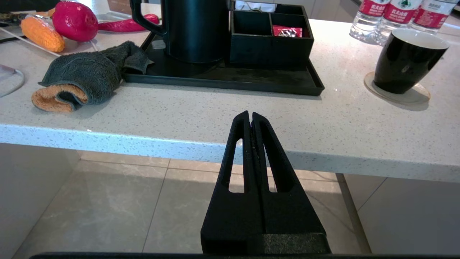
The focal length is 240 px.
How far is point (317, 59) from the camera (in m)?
0.540
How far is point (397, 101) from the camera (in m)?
0.433
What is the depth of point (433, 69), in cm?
53.0
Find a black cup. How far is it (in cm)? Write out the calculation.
Location: (406, 59)
Edges: (393, 93), (424, 32)
Size in the image = sqrt((424 - 393)^2 + (93 - 32)^2) = 68 px
True size: about 12.2 cm
Distance = focal length * true size / size in the image = 240 * 12.2 / 68 = 43.1 cm
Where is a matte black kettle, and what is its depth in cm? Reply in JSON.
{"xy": [196, 28], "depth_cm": 42.6}
